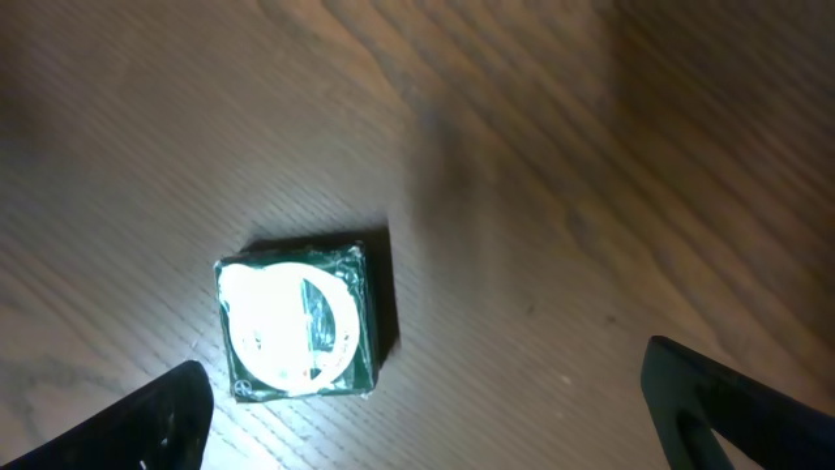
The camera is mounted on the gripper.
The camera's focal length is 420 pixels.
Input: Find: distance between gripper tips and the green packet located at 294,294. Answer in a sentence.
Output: Measured at the fingertips, my distance to the green packet located at 294,294 is 9.4 centimetres.
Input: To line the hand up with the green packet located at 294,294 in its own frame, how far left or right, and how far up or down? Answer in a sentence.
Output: The sideways and vertical offset from the gripper's axis to the green packet located at 294,294 is 5.0 centimetres left and 2.4 centimetres down.
